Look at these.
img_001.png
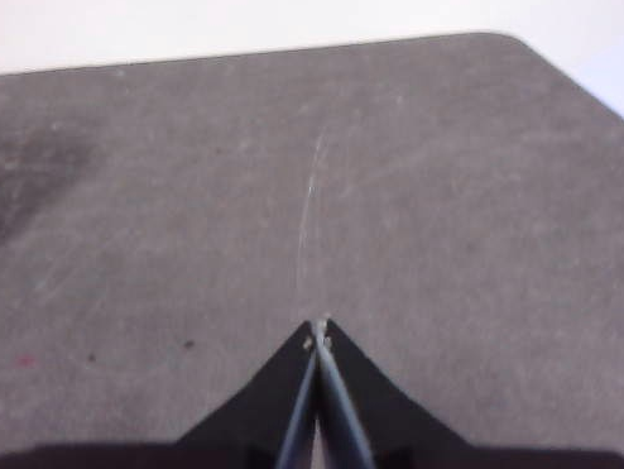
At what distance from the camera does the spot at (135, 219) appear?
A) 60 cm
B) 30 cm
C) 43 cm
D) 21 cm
C) 43 cm
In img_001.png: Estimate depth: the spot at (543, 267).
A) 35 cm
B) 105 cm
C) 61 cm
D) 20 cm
A) 35 cm
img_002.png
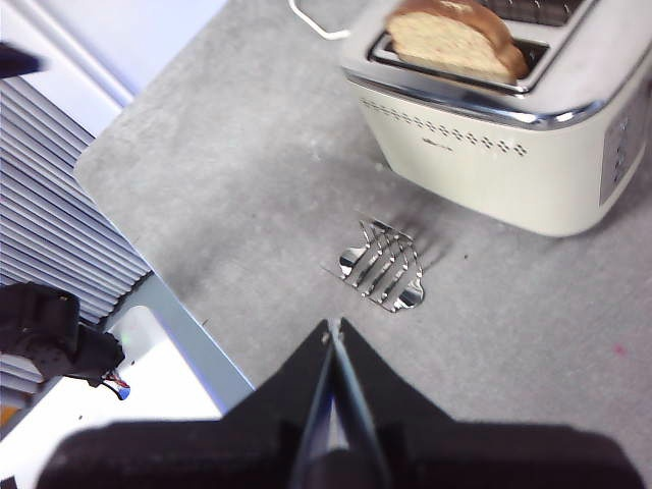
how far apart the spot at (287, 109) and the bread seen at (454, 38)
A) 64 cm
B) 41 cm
B) 41 cm
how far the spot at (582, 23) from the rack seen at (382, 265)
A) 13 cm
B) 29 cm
B) 29 cm
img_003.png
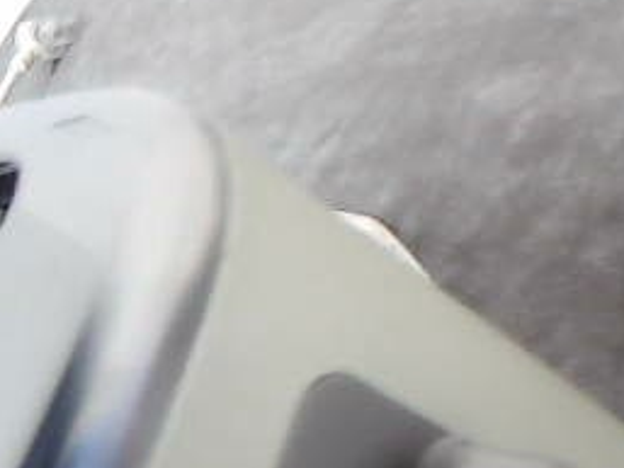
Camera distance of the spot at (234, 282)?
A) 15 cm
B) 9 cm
A) 15 cm
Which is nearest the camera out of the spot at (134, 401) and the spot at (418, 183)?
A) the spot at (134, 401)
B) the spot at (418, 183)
A) the spot at (134, 401)
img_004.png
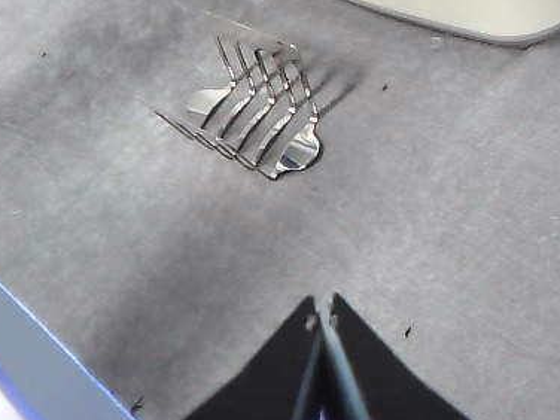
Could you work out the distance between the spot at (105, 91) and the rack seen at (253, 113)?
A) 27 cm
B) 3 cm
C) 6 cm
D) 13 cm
D) 13 cm
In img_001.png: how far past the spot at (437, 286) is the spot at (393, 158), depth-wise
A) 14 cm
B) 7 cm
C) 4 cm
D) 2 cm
A) 14 cm
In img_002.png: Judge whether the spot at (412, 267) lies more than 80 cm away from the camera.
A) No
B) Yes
A) No
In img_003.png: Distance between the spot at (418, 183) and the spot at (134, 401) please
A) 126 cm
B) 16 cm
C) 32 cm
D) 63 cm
C) 32 cm
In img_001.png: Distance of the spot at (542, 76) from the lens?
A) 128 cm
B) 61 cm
B) 61 cm
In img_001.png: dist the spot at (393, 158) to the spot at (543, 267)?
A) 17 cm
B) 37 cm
A) 17 cm
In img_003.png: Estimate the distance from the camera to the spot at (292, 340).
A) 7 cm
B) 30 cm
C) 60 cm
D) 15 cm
D) 15 cm
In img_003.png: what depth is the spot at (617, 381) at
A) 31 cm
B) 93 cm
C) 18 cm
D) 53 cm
A) 31 cm
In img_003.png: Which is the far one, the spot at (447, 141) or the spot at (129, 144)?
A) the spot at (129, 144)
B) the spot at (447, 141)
B) the spot at (447, 141)
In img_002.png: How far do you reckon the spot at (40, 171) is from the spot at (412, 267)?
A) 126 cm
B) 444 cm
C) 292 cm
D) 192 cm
A) 126 cm
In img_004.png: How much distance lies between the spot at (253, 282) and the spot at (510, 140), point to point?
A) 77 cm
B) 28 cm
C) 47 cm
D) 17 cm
D) 17 cm
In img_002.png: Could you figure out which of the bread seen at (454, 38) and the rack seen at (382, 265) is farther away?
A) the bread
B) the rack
B) the rack
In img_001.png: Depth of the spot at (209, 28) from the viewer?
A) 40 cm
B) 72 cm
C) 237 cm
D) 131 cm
B) 72 cm
